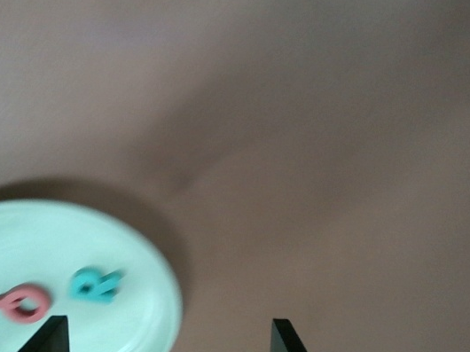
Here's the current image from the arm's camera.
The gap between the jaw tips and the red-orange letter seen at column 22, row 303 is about 150 millimeters.
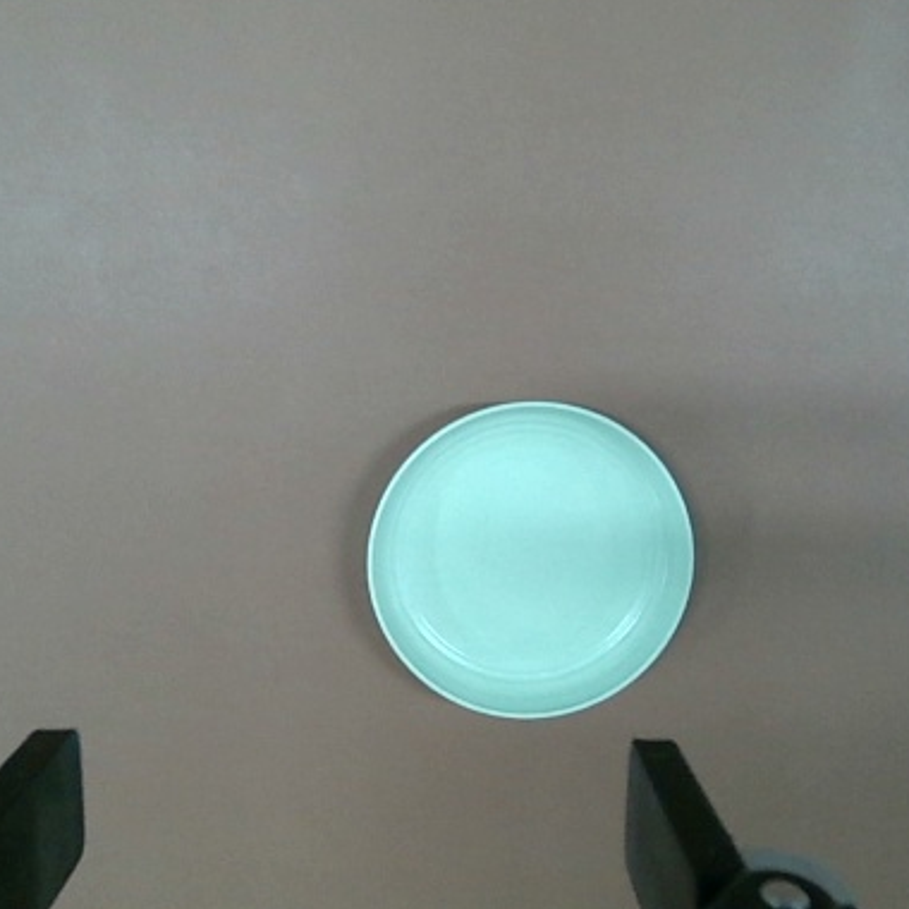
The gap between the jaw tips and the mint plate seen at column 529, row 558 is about 430 millimeters.
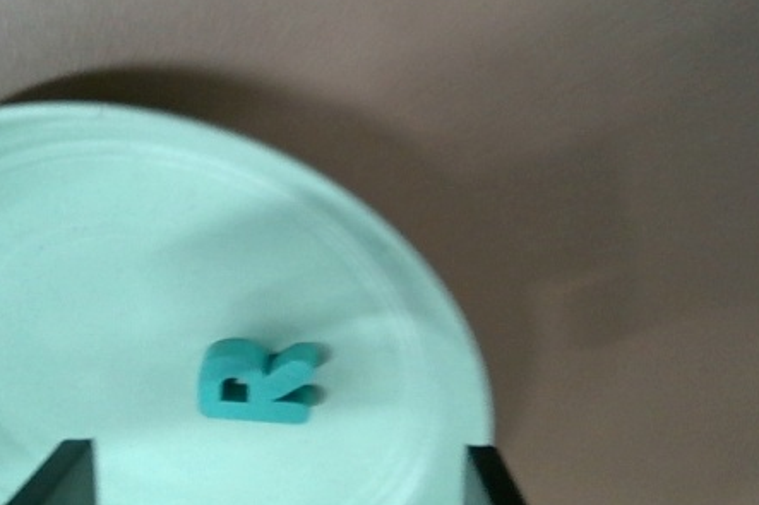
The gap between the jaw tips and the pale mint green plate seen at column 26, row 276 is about 93 millimeters.
